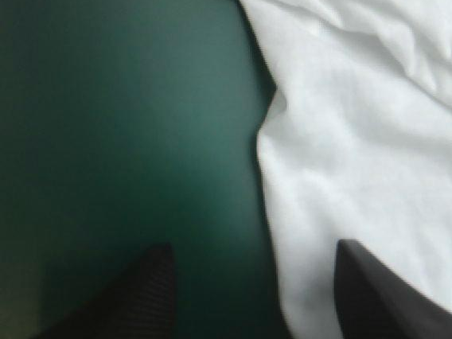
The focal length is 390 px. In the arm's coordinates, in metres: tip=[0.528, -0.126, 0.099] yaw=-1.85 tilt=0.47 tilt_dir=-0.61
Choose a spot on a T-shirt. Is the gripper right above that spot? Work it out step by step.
T-shirt: pixel (381, 153)
Going straight down, the gripper lands at: (249, 261)
Gap right in the picture ~ 0.049 m
Gap up in the picture ~ 0.036 m
Picture right, in the arm's axes = (cos(yaw), sin(yaw)) = (cos(-1.85), sin(-1.85)) = (-0.276, -0.961)
Picture up, in the arm's axes = (-sin(yaw), cos(yaw)) = (0.961, -0.276)
Move = gap right * picture right + gap up * picture up = 0.049 * (-0.276, -0.961) + 0.036 * (0.961, -0.276) = (0.021, -0.057) m
Goal = tip + move = (0.528, -0.126) + (0.021, -0.057) = (0.549, -0.183) m
Distance to move = sqrt(0.021**2 + (-0.057)**2) = 0.061 m
Lined up (within 0.02 m)? 0.061 >= 0.02, so no
